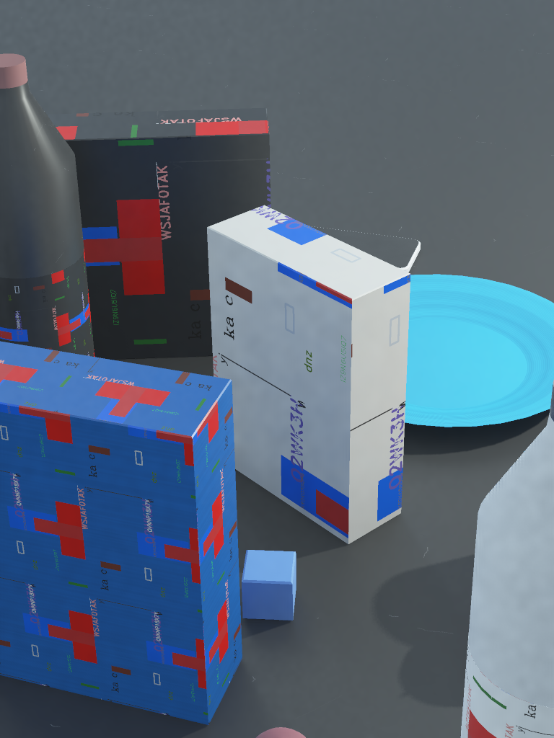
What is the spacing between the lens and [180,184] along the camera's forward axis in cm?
116.5

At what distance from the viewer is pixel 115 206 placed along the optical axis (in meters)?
1.173

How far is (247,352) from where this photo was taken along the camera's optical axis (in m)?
1.031

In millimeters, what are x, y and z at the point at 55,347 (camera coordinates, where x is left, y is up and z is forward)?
(174, 17, 1093)

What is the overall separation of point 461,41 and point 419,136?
365mm

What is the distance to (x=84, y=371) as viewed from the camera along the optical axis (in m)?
0.817

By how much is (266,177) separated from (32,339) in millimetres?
242

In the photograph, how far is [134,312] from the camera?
1227mm

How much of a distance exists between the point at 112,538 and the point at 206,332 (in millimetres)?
447

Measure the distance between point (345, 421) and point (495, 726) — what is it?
0.314 meters

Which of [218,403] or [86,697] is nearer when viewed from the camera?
[218,403]

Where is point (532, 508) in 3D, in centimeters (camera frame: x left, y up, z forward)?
(-11.7, -6.4, 63.5)

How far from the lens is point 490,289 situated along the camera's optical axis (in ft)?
4.312

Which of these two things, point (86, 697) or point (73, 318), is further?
point (73, 318)

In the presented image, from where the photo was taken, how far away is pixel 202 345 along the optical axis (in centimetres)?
124.8

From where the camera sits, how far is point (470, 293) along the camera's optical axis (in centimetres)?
131.5

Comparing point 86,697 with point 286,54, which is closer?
point 86,697
